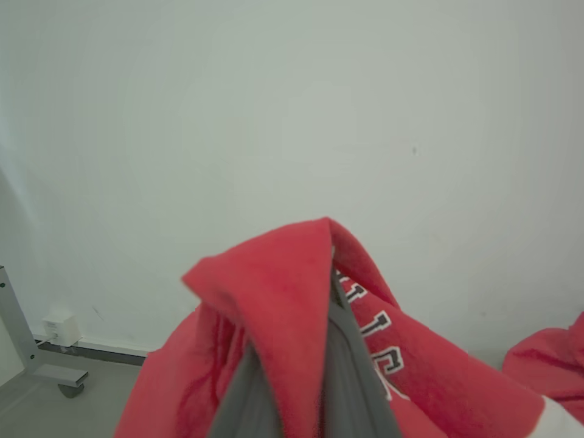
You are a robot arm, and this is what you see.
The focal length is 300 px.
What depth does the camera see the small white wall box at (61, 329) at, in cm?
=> 86.8 cm.
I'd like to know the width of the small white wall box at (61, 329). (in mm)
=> 95 mm.
